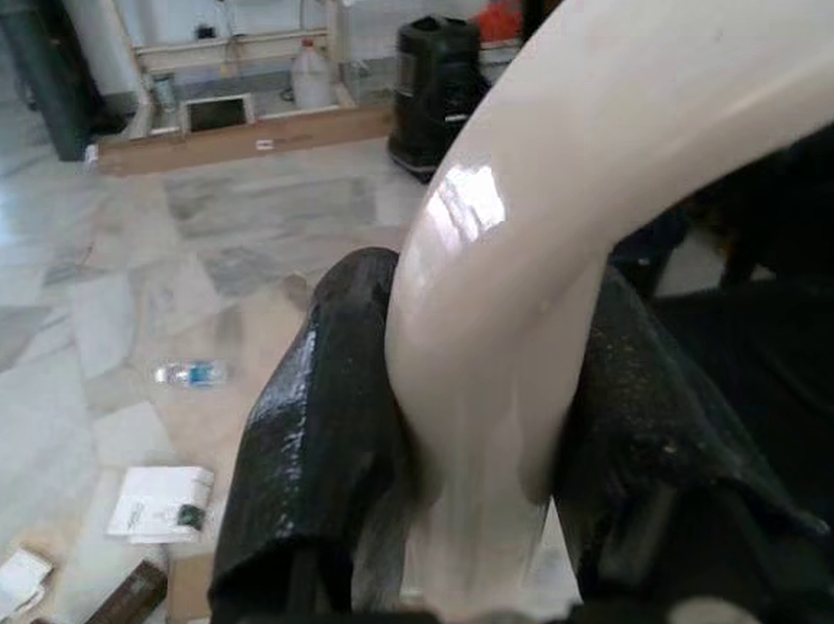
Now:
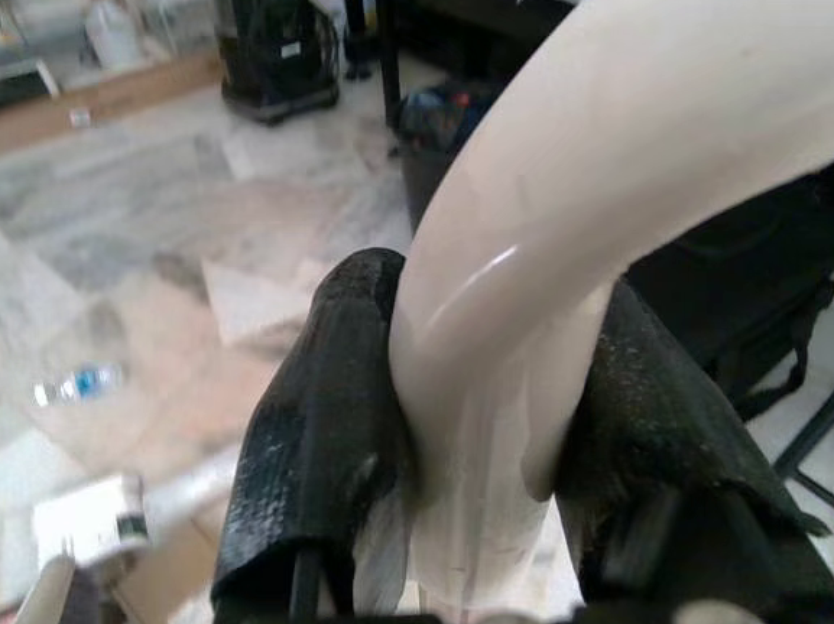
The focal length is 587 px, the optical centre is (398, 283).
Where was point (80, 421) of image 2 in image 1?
[183, 405]
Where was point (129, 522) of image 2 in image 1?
[190, 512]
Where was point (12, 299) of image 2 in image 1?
[166, 287]
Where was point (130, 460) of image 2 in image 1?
[211, 453]
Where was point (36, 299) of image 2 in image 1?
[184, 292]
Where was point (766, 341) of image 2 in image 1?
out of view
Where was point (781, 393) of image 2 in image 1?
out of view
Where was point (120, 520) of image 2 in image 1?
[184, 508]
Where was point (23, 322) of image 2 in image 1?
[168, 309]
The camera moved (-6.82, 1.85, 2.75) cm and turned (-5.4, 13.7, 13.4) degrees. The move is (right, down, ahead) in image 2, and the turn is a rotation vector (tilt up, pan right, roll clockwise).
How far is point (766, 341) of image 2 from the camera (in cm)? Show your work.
Match in image 1: out of view, so can't triangulate
Depth by eye ≈ 82.2 cm
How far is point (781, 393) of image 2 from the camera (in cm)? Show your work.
Match in image 1: out of view, so can't triangulate
Depth by eye ≈ 91.5 cm
